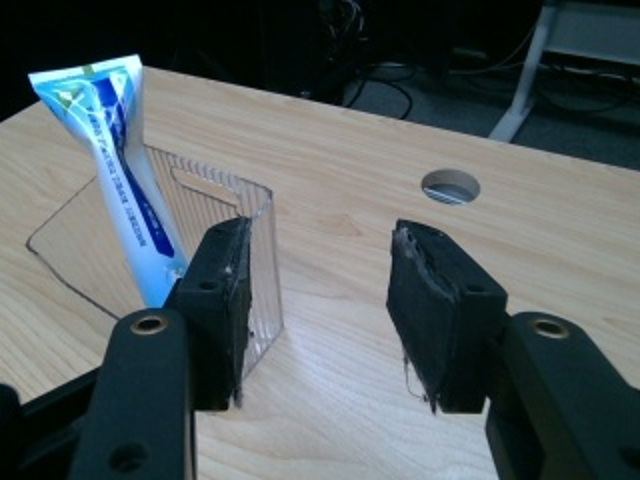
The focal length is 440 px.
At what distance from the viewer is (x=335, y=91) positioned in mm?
1756

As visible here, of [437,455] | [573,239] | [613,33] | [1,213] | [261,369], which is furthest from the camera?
[613,33]

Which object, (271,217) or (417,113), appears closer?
(271,217)

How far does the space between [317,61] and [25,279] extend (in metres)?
1.431

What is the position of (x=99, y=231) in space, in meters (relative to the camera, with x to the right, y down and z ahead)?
(-0.135, -0.006, 0.255)

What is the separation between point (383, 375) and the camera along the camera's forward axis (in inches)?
10.73

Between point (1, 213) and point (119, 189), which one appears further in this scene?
point (1, 213)

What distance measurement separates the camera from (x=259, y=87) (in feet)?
5.247

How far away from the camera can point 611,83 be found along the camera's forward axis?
1.714 m

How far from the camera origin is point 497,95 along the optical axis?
1715 mm

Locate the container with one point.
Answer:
[247, 215]

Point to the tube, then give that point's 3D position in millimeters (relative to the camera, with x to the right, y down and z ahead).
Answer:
(113, 151), at (-107, -46, 216)

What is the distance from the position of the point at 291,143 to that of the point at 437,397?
1.307 ft

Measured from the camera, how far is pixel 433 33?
4.970 ft

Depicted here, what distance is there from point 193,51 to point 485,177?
133.0 centimetres

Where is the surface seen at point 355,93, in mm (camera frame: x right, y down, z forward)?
(139, -600, 1788)

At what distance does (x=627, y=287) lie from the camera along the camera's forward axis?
311mm

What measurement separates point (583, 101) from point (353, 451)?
1.807 m

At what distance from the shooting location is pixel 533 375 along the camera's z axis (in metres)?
0.063
